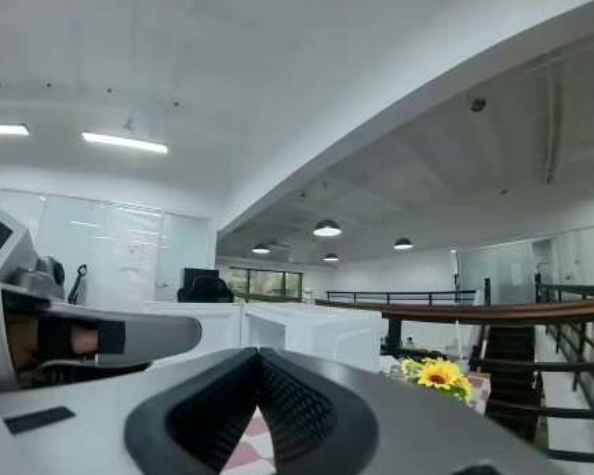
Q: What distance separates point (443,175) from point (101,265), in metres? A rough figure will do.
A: 6.3 meters
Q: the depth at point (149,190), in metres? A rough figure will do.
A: 3.3 meters
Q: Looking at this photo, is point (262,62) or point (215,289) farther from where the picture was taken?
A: point (262,62)
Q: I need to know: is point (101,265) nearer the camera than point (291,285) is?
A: yes
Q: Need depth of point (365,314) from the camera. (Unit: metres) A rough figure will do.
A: 0.6 meters
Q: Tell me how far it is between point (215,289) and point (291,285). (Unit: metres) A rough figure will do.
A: 4.5 meters
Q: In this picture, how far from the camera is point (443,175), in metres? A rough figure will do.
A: 3.5 meters
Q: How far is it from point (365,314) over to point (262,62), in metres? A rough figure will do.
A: 2.9 meters
